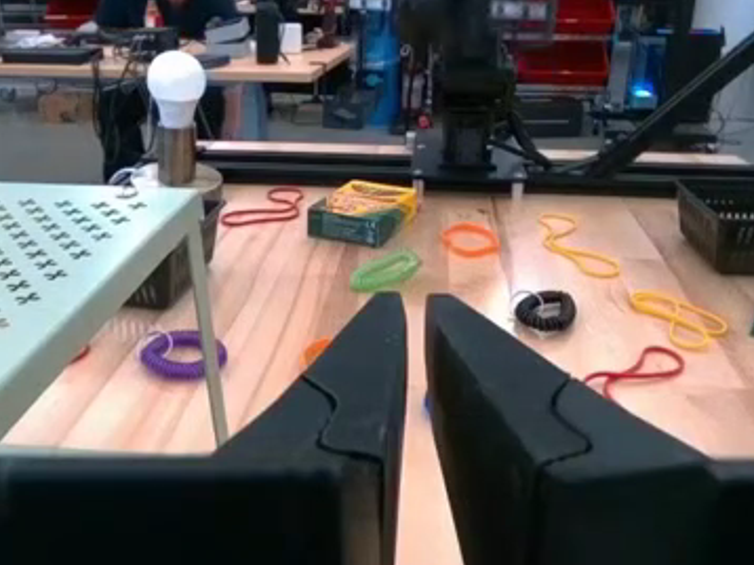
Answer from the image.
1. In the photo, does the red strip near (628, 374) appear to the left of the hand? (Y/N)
N.
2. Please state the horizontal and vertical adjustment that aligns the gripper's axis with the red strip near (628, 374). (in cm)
Right by 16.0 centimeters and down by 18.5 centimeters.
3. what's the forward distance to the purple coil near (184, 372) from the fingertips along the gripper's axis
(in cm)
Approximately 26.9 centimeters.
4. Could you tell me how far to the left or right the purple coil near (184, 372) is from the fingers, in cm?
Left by 11.8 centimeters.
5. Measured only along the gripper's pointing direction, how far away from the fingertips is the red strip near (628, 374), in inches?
Approximately 10.6 inches.
